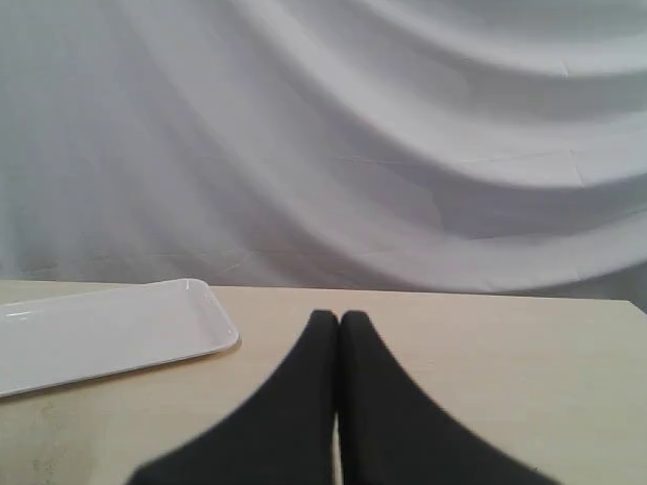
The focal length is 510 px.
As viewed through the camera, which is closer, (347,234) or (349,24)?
(349,24)

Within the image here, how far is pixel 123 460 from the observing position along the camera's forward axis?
417 millimetres

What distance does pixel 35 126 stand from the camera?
1201 millimetres

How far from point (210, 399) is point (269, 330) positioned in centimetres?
13.9

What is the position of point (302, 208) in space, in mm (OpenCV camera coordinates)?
(-52, -84, 1270)

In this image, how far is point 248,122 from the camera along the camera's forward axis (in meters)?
1.206

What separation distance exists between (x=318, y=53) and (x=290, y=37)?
72mm

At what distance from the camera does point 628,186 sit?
4.200 ft

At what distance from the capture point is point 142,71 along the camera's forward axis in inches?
45.68

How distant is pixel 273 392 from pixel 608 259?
1486 millimetres

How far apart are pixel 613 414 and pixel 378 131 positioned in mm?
835

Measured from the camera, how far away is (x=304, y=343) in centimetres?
9.9

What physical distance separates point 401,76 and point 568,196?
51.3 centimetres

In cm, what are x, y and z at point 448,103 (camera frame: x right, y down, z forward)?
(30.0, -33.4, 122.1)

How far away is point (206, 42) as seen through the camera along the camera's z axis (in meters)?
1.141

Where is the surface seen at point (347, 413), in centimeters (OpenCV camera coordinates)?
(0.4, 3.1, 9.4)

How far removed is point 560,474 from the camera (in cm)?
42.5

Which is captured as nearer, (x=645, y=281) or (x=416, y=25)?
(x=416, y=25)

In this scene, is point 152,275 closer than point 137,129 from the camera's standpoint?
No

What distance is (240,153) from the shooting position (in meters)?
1.230

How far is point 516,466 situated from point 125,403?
0.483 m
